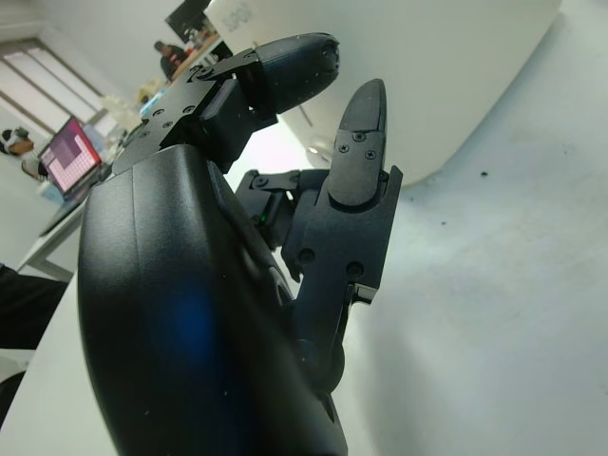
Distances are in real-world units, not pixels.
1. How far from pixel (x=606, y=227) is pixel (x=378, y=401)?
~11.3 centimeters
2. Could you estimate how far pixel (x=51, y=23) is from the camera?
~268.6 centimeters
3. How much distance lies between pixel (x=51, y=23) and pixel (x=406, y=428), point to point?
~409.9 centimeters
